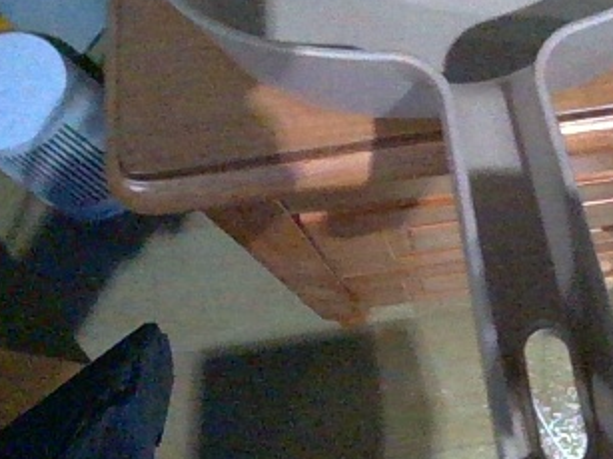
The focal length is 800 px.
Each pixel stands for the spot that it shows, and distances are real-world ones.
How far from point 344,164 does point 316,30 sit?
55 mm

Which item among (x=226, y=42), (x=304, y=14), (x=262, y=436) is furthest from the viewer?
(x=262, y=436)

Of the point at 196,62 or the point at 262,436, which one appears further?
the point at 262,436

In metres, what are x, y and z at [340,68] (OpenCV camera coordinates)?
(0.011, -0.049, 0.240)

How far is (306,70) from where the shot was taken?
0.821 ft

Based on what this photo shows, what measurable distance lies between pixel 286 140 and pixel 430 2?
79 millimetres

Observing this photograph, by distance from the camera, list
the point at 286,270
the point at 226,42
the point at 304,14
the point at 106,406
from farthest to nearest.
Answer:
the point at 286,270 → the point at 304,14 → the point at 226,42 → the point at 106,406

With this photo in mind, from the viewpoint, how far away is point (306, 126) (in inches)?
11.64

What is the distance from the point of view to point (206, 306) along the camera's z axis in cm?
81.2

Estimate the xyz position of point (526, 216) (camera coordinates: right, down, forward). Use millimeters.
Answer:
(59, -3, 208)

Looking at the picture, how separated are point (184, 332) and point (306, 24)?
21.52 inches

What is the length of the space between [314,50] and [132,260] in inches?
25.26

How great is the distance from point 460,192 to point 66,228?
2.390 feet

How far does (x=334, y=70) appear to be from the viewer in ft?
0.798

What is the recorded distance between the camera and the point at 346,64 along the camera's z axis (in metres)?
0.235

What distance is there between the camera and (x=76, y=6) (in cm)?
77.8

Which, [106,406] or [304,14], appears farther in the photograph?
[304,14]

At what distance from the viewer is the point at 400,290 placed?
59.4 centimetres

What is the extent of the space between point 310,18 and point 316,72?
0.067m

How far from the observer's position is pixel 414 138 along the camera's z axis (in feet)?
0.946

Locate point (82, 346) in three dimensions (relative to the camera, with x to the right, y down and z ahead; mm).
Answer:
(-217, 114, 826)

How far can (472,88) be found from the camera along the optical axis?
9.14 inches

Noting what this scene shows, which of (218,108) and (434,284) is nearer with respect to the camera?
(218,108)
